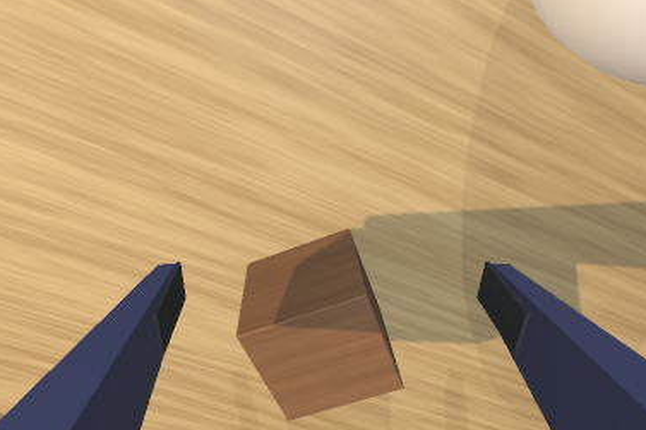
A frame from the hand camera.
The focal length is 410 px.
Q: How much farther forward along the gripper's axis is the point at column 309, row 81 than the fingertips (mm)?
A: 29 mm along the approach axis.
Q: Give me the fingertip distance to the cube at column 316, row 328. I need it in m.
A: 0.013 m.
